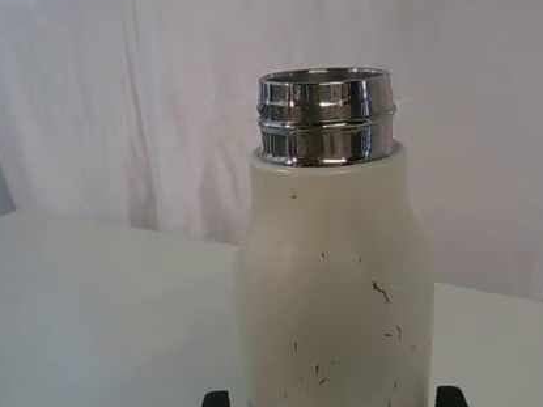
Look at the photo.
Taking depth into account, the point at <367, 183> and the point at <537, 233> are 39.5cm apart.
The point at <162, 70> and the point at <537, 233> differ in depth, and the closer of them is the point at <537, 233>.
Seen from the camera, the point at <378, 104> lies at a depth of 13.6cm.
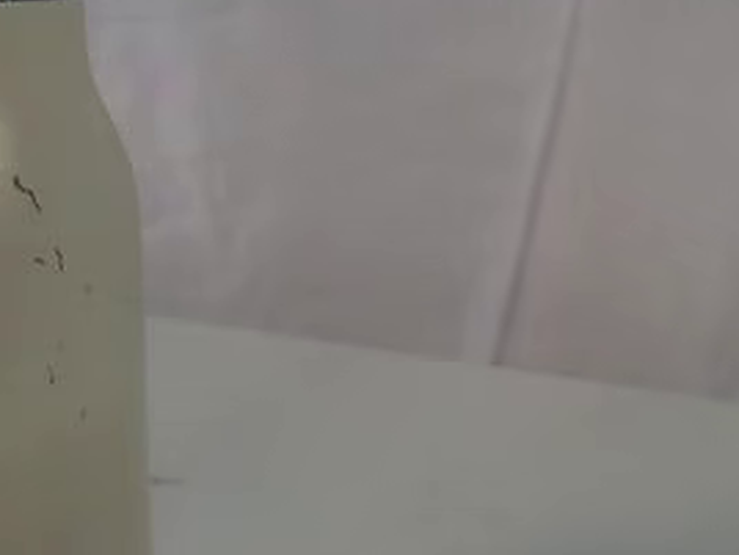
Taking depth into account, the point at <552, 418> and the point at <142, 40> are 30.4cm apart.
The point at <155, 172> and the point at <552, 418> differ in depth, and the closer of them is the point at <552, 418>.
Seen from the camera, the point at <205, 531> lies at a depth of 40.7cm.
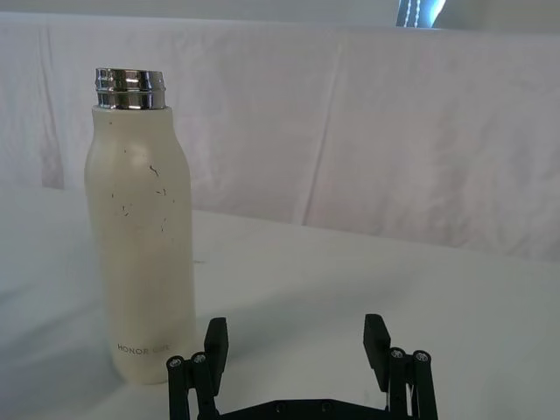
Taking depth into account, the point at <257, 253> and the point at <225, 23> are 36.1cm apart.
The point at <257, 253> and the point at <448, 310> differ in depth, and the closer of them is the point at <448, 310>.
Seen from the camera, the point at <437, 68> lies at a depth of 49.0cm.
